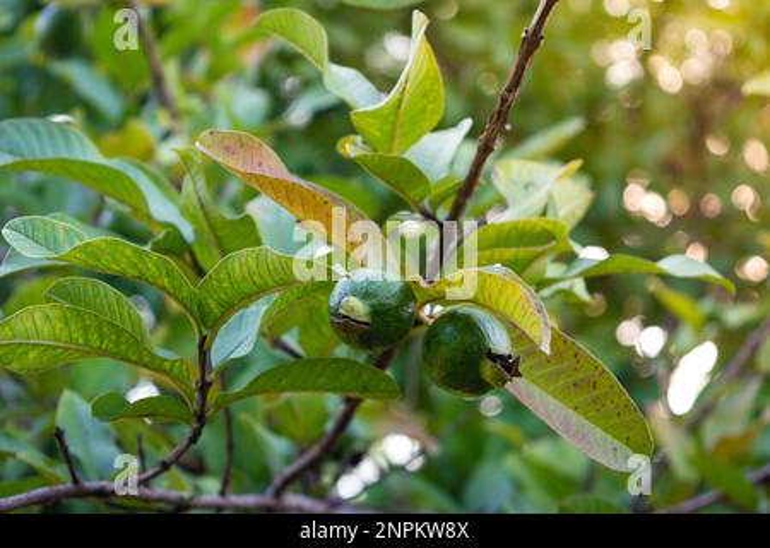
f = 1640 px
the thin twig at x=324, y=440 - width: 0.9 centimeters
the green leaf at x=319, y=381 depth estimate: 83.7 centimeters
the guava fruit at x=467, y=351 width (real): 4.4 centimeters
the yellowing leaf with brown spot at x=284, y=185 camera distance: 76.9 centimeters
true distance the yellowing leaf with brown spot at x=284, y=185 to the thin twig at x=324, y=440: 23.3 centimeters
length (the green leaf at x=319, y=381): 8.7 centimeters
